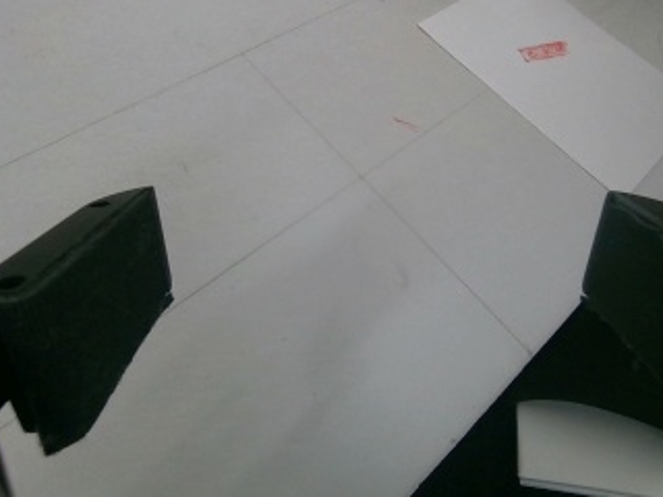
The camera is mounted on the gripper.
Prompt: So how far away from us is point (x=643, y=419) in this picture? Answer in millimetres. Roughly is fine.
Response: approx. 188mm

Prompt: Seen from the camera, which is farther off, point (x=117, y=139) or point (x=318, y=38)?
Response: point (x=318, y=38)

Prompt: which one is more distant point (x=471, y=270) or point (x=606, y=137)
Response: point (x=606, y=137)

